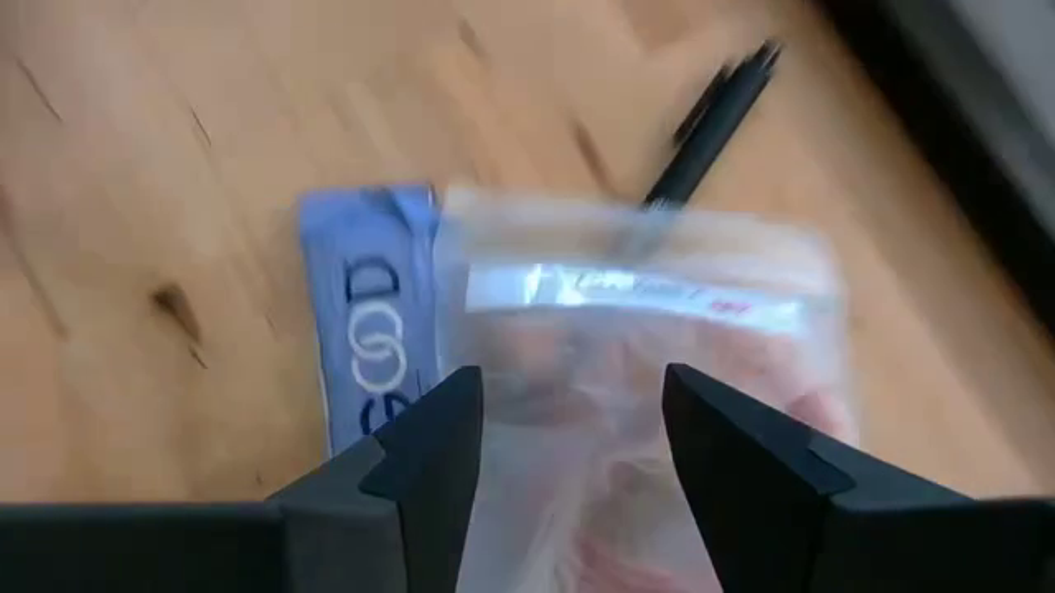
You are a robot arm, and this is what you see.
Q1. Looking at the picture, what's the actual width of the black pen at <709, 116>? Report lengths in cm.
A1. 1.3

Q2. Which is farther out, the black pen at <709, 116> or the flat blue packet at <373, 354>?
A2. black pen

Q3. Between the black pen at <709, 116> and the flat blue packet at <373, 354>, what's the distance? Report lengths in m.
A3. 0.112

